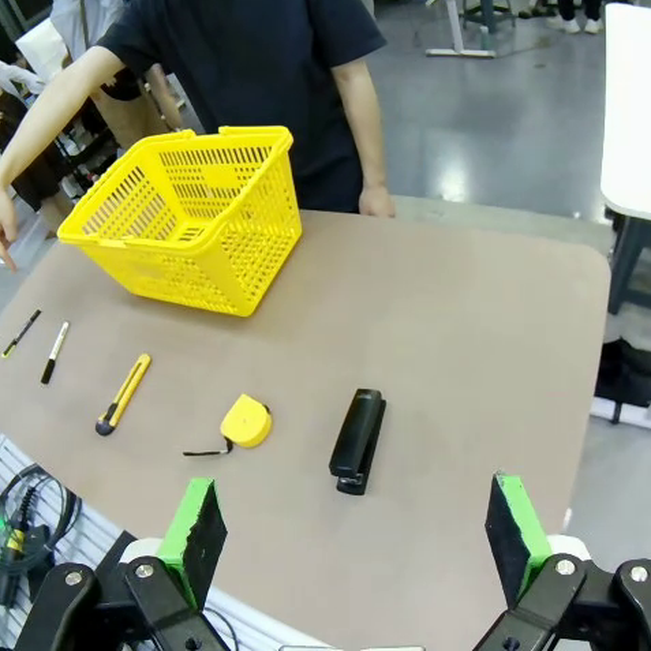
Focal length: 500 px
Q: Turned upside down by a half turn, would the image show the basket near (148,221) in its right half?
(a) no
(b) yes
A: b
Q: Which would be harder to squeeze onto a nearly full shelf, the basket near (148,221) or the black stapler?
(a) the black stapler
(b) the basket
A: b
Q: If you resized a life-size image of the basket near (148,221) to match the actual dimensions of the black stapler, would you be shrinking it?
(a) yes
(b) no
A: a
